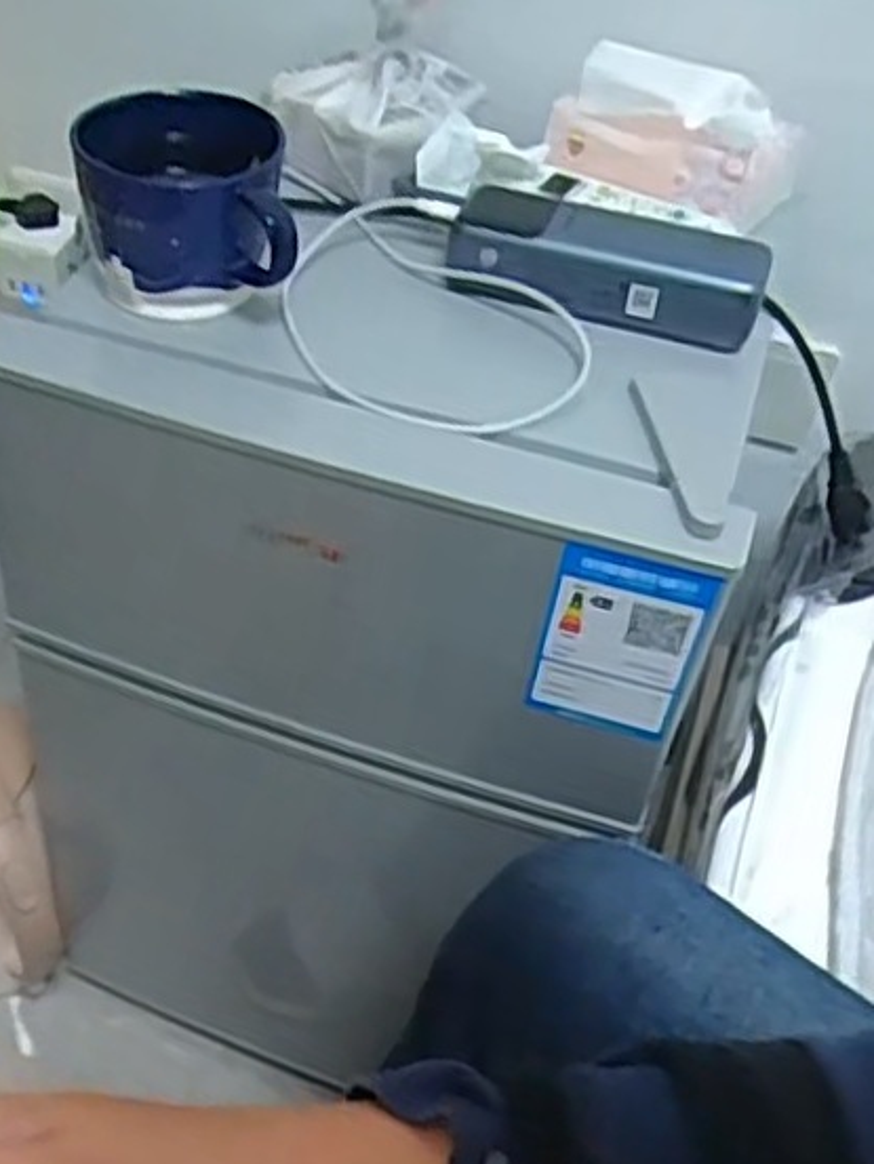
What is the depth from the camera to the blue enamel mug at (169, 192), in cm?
64.2
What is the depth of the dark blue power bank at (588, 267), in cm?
64.5
